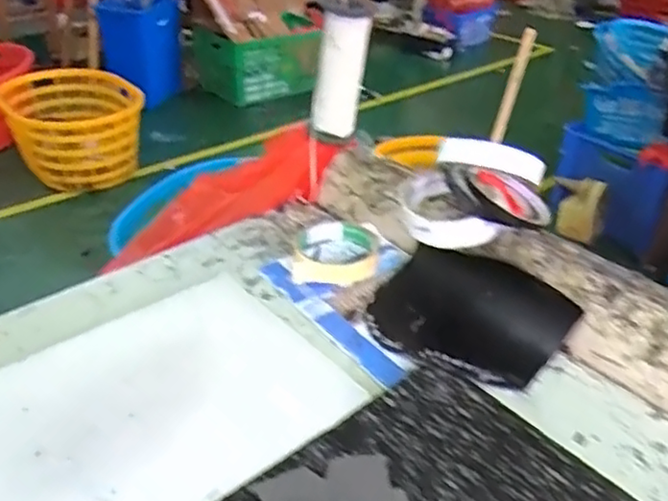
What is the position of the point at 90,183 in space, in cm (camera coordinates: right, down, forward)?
(-84.2, -23.1, 228.0)

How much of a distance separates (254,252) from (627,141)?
67.64 inches

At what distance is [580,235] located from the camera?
7.183 ft

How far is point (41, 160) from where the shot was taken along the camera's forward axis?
215.5cm

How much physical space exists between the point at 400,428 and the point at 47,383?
0.263 metres

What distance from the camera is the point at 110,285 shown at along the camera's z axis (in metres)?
0.632

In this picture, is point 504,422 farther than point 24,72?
No

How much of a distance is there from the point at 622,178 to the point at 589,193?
0.118 m

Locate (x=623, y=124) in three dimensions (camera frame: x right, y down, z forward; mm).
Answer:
(904, -394, 2058)

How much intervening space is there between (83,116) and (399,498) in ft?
7.164

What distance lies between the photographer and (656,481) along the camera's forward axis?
458mm

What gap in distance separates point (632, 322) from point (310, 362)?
260 mm

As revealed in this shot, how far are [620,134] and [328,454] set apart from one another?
1928 millimetres

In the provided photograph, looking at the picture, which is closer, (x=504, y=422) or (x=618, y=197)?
(x=504, y=422)

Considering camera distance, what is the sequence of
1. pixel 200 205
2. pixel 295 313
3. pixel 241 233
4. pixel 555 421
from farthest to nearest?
1. pixel 200 205
2. pixel 241 233
3. pixel 295 313
4. pixel 555 421

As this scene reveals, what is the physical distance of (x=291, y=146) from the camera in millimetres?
750

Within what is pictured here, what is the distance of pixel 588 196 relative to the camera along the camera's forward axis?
214.2 centimetres

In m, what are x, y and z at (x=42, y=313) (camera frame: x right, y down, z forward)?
(-0.264, 0.057, 0.597)

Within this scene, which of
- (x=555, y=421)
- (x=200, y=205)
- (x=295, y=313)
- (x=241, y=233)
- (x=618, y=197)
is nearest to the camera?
(x=555, y=421)

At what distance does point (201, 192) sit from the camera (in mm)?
838

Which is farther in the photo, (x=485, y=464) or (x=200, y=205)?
(x=200, y=205)

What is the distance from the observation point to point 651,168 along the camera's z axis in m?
1.982

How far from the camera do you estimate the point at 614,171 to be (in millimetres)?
2062
